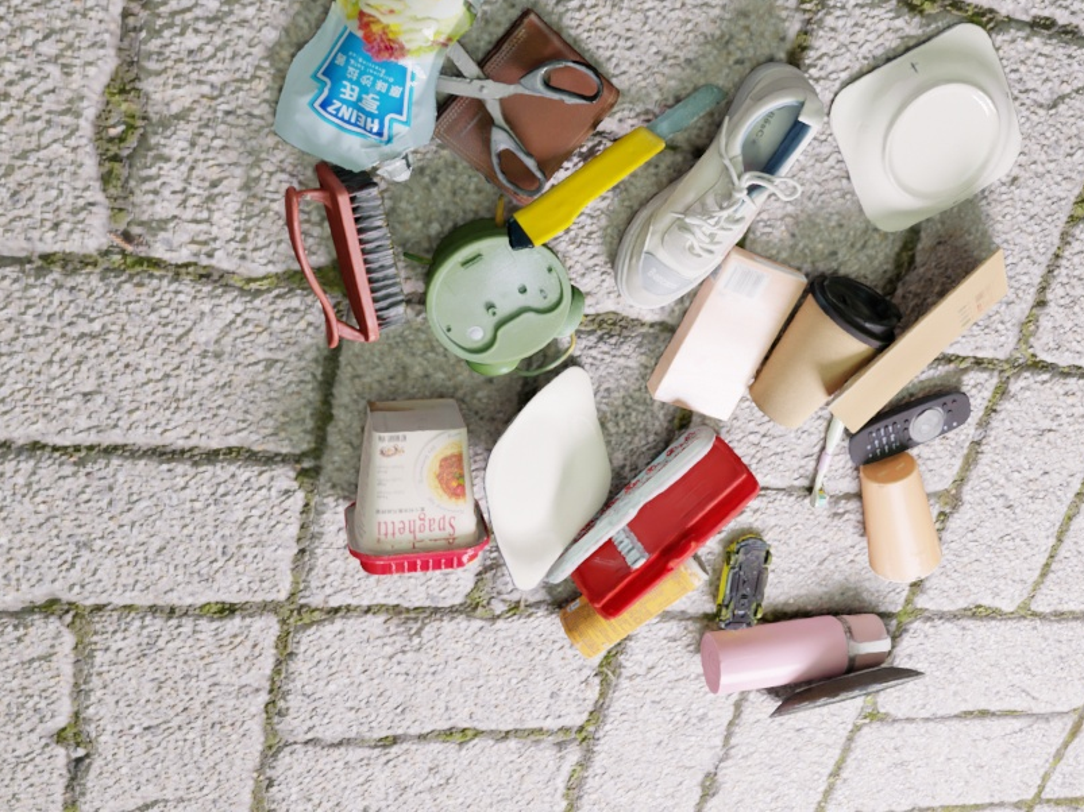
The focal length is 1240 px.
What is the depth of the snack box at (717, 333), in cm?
112.3
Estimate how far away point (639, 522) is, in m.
1.102
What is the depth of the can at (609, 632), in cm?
122.2
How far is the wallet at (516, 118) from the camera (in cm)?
95.8
